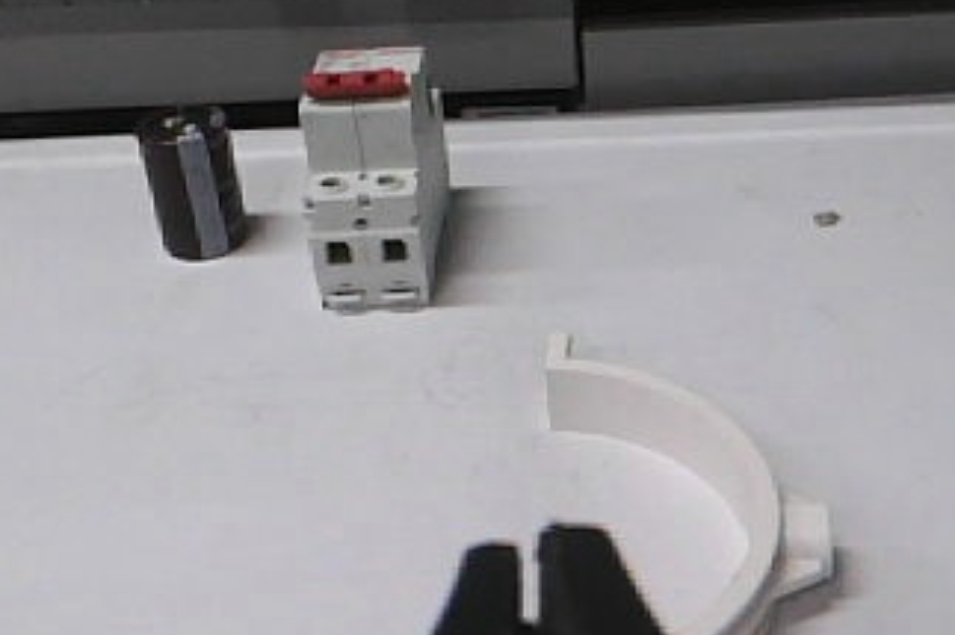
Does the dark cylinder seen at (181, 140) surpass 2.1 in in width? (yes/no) no
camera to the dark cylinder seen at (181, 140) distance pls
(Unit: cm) 48.2 cm
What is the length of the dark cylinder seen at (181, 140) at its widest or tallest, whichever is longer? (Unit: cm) 5.1 cm
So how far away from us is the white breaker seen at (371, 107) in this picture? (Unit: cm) 44.6 cm
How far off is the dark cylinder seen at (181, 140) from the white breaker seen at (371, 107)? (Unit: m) 0.076 m
